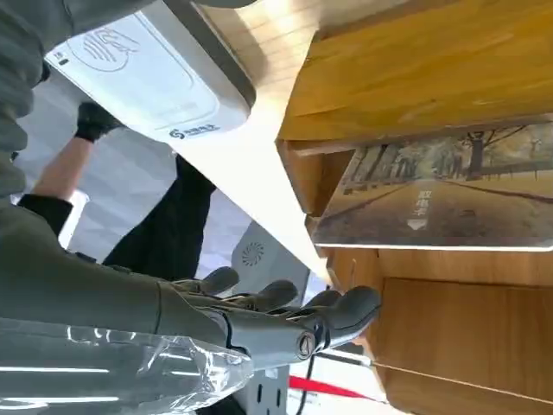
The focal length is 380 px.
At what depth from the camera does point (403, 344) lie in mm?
199

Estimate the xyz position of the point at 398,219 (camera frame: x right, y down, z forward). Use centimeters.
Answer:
(3.0, 0.3, 9.1)

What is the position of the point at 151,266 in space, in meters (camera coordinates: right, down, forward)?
(-0.417, 0.198, 1.241)

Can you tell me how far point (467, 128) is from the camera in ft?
0.346

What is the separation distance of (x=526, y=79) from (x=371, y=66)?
0.052 metres

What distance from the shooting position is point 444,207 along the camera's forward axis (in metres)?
0.088

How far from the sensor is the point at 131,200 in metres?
2.737

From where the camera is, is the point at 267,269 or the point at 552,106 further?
the point at 267,269

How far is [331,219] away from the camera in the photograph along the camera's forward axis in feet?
0.333

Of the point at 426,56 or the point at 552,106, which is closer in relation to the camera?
the point at 552,106

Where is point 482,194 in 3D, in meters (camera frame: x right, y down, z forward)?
(0.047, -0.003, 0.086)

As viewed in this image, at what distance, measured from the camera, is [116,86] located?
7.55 inches

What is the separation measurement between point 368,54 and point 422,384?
0.176 metres

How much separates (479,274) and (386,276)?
1.99 inches

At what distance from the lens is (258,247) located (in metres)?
1.306

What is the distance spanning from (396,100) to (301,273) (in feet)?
4.200

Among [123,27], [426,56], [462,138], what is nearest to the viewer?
[462,138]

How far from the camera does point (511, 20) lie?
116 mm

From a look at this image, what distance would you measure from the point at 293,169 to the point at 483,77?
68 mm

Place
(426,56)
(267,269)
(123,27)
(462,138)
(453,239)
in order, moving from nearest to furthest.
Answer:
(453,239), (462,138), (426,56), (123,27), (267,269)

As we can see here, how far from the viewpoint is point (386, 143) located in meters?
0.120

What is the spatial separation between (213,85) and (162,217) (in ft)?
4.193

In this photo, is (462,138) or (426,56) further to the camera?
(426,56)
